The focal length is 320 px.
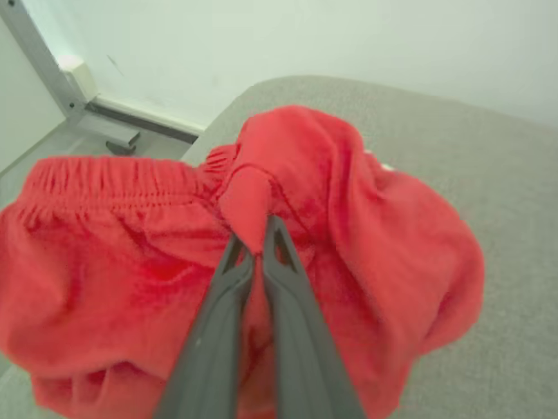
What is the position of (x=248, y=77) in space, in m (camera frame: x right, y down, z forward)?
(-0.050, -0.214, 0.509)

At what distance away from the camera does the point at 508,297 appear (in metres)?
0.20

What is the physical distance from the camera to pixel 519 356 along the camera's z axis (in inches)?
6.80

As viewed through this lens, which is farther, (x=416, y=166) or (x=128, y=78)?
(x=128, y=78)

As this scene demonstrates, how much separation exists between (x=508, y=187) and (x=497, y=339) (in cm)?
14.0

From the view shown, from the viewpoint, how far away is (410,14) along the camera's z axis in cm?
38.0

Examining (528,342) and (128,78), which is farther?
(128,78)

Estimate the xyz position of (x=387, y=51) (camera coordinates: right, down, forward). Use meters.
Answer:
(0.138, -0.203, 0.415)

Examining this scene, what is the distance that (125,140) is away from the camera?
68.2cm

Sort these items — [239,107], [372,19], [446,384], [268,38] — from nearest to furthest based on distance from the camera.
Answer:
[446,384] → [239,107] → [372,19] → [268,38]

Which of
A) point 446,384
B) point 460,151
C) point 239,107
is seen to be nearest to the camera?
point 446,384

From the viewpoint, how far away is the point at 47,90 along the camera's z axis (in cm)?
63.3

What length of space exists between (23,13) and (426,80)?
27.85 inches

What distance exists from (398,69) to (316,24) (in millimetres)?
124

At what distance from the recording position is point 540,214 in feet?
0.80

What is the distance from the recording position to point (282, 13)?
0.43m

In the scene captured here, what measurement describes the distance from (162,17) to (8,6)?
12.06 inches

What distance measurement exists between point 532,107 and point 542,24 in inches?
3.74

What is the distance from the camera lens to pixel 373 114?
0.30 m

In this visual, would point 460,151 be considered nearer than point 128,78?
Yes

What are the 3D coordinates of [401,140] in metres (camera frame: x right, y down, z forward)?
(0.114, -0.065, 0.304)

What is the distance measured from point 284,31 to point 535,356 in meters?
0.45

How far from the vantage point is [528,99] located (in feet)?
1.29
